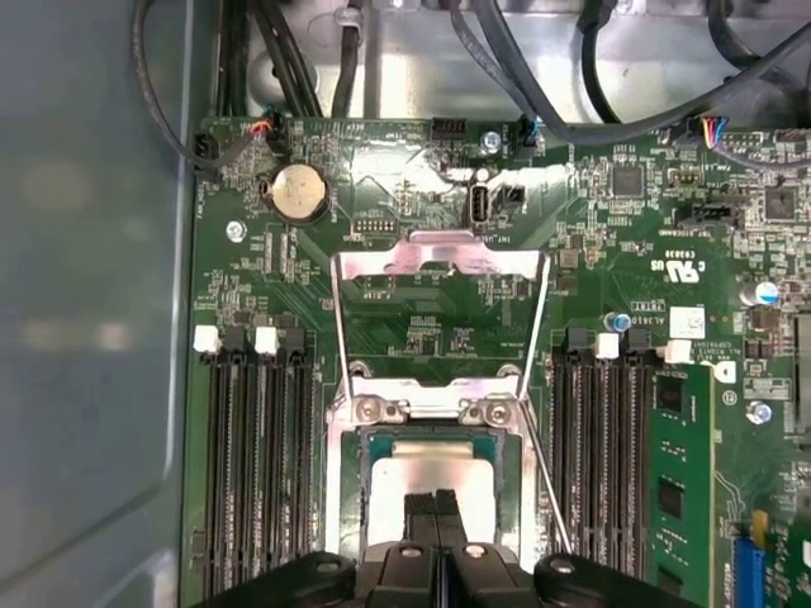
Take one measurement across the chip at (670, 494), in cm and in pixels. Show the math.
Physical size: about 1.1 cm
Edges: (670, 481), (670, 516)
Size in the image = 516 - 481 = 35 px
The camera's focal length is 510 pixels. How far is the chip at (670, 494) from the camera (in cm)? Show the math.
Distance = focal length * physical size / size in the image = 510 * 1.1 / 35 = 16.0 cm
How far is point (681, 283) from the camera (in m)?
0.186
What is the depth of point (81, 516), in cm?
12.9
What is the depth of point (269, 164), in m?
0.188
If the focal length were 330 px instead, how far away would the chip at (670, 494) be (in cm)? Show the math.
Distance = focal length * physical size / size in the image = 330 * 1.1 / 35 = 10.4 cm
